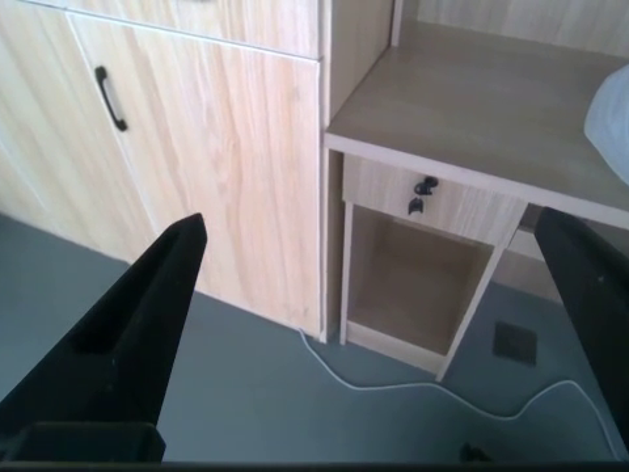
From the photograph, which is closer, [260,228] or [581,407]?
[260,228]

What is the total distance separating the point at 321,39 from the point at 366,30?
0.14 m

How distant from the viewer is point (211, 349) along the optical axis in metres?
1.00

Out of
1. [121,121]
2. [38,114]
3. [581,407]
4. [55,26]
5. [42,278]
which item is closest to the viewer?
[55,26]

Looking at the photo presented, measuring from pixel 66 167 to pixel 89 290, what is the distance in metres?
0.34

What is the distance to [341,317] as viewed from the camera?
0.92m

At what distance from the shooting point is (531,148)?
1.852 ft

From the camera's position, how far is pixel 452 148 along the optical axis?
0.56 metres

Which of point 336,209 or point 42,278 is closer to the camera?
point 336,209

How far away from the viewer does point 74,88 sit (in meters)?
0.72

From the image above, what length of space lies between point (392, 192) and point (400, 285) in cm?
42.0

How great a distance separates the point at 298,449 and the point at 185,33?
30.19 inches

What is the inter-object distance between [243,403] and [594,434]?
0.74 meters

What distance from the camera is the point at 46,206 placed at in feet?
3.40

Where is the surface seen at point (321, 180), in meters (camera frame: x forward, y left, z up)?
(0.646, -0.011, 0.082)

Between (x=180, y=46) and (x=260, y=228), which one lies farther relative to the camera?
(x=260, y=228)

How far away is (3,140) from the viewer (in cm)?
91.5

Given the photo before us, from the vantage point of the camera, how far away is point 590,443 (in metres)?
0.86

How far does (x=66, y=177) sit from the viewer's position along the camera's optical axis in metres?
0.91

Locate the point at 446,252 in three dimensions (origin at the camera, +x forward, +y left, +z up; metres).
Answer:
(1.041, -0.320, -0.041)

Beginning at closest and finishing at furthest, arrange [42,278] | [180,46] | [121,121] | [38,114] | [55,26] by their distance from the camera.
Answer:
[180,46]
[55,26]
[121,121]
[38,114]
[42,278]

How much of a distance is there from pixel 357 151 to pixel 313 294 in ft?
1.18

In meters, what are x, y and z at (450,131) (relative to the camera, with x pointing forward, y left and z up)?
(0.587, -0.186, 0.142)
